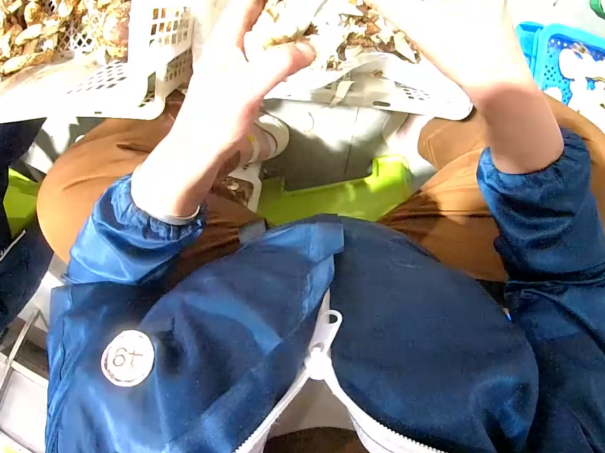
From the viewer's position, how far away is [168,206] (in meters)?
0.240

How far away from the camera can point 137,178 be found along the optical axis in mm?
241

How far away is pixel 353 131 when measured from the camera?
73.9cm

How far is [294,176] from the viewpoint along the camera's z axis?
807mm

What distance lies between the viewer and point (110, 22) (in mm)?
239

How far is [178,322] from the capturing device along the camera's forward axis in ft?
0.517

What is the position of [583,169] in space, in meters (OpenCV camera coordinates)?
(0.198, -0.047, 0.172)

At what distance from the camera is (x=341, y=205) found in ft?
2.245

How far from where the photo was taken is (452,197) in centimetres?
36.1

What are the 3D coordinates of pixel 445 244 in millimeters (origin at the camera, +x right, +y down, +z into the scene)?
(163, 19, 354)

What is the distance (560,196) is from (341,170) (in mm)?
635

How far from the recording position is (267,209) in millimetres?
768

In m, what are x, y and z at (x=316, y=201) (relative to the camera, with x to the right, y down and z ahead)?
(0.031, -0.056, 0.728)
